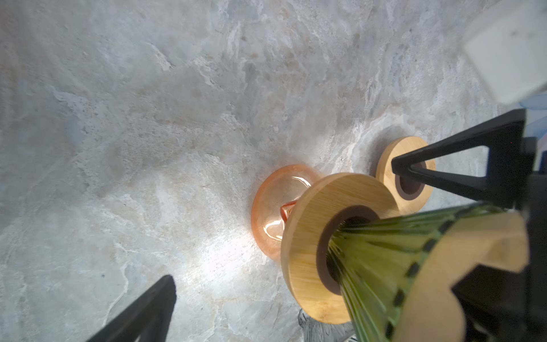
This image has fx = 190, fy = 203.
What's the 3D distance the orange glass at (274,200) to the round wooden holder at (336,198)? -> 101 mm
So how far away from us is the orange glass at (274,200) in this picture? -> 219 mm
